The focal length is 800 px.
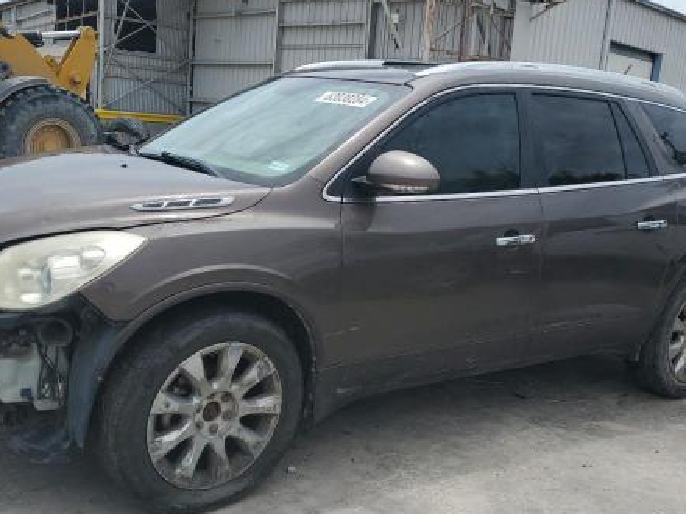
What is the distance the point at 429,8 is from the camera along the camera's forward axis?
15.3 meters

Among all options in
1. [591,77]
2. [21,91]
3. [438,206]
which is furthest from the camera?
[21,91]

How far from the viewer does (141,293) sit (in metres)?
2.73

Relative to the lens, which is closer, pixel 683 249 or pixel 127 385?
pixel 127 385

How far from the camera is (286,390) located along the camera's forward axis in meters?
3.17

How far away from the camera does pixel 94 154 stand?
12.1 ft

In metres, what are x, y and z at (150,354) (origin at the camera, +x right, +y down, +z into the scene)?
(-0.68, 0.35, 2.81)

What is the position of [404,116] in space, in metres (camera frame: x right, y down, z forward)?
(0.27, -0.62, 3.47)

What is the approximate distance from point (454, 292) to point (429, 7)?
12.8 m

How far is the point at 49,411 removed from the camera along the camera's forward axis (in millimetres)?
2826

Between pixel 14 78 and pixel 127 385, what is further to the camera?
pixel 14 78

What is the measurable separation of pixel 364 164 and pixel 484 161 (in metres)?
0.71

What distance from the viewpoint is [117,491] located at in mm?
3155

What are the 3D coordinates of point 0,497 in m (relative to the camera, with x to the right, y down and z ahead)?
(-1.31, 0.92, 3.03)

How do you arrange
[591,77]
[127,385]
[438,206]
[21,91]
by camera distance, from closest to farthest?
[127,385] < [438,206] < [591,77] < [21,91]

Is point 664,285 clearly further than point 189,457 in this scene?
Yes

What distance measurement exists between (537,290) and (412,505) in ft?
3.97

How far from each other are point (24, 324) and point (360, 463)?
162 centimetres

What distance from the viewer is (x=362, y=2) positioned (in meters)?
18.9

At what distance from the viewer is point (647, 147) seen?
440 cm

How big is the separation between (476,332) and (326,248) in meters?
0.95

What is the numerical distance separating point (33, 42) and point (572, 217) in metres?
10.2

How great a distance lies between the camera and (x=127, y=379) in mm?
2789
